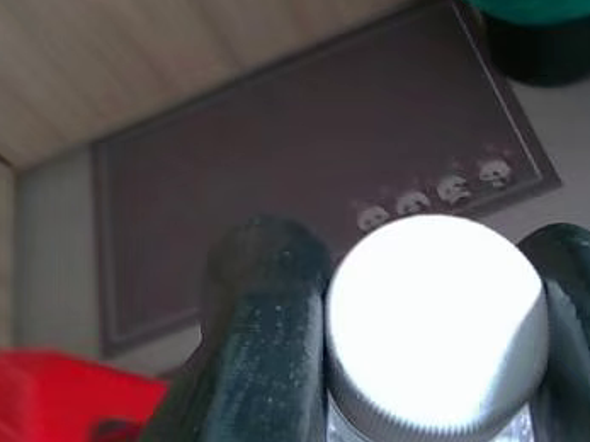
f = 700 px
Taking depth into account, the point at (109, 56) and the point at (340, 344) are 1176 millimeters apart.
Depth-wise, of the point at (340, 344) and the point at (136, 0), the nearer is the point at (340, 344).
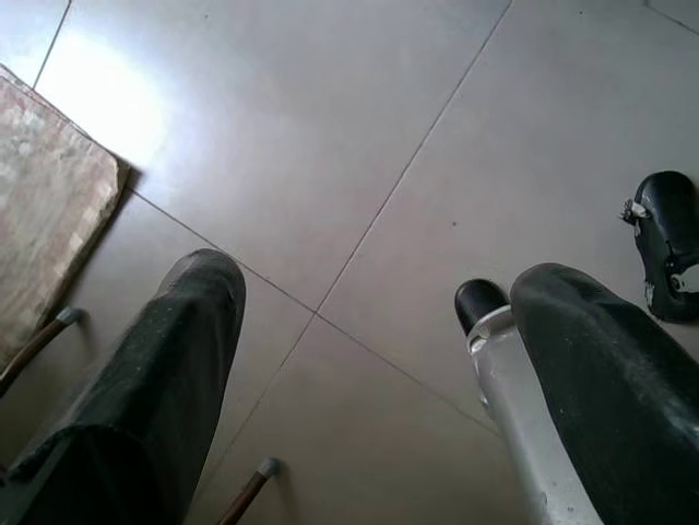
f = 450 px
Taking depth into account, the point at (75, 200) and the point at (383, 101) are 520 millimeters apart.
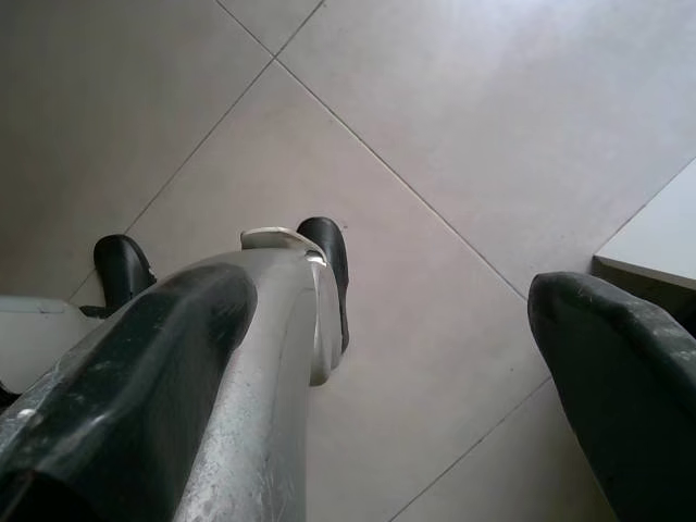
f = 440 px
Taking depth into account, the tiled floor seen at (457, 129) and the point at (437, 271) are 195 millimeters apart.
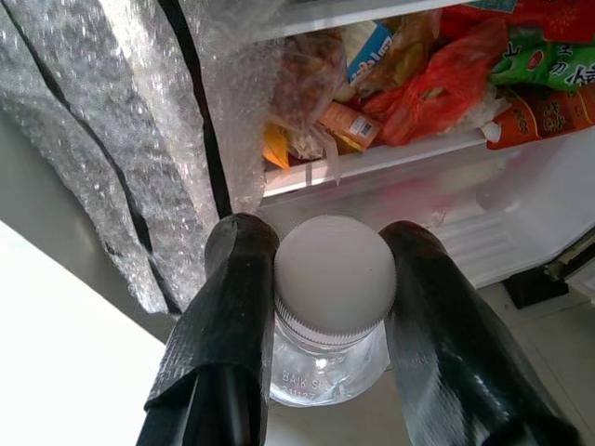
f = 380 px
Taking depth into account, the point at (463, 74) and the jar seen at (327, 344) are 485 millimeters apart.
